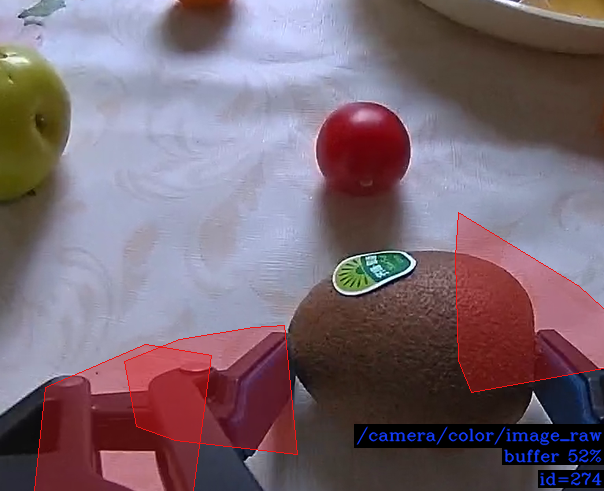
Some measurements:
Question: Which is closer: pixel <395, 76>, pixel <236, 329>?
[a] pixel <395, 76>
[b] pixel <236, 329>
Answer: b

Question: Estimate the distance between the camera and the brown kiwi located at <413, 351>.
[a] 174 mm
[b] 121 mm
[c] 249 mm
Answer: b

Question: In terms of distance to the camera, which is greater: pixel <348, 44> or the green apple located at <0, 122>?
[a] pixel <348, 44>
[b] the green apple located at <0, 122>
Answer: a

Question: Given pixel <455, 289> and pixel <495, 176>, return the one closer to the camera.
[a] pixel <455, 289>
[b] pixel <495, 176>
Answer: a

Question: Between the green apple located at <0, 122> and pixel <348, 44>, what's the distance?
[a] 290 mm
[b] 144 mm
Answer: b

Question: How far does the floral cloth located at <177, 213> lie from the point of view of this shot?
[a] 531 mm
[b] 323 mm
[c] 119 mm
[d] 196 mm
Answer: d

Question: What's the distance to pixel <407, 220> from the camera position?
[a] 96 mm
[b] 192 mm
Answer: b

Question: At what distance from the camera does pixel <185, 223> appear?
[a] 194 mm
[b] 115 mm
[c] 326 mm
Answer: a

